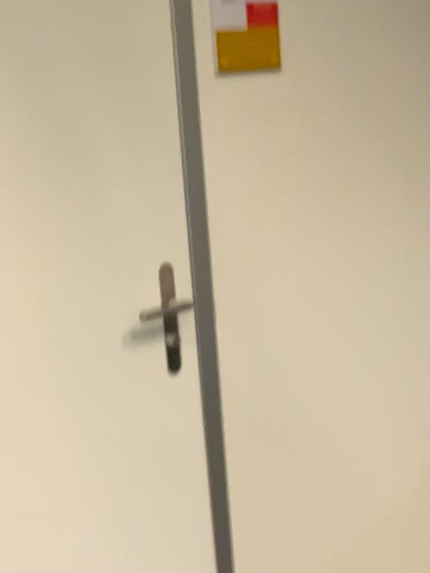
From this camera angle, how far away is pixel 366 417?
2.64 m

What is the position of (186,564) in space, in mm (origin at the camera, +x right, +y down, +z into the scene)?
(-61, 594, 2184)

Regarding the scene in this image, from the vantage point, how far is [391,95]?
2610 millimetres

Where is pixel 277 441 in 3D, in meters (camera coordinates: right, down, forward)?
(0.14, 0.36, 2.38)

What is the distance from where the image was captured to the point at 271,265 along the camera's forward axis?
2318 mm

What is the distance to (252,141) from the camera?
7.35 ft

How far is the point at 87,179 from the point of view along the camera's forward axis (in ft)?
6.28

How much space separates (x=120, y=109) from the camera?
1.96 m

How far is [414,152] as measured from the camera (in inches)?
107

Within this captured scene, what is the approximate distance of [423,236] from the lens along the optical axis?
277cm

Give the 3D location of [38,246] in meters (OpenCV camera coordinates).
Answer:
(-0.32, -0.07, 1.85)

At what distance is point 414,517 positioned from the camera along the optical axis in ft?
9.37
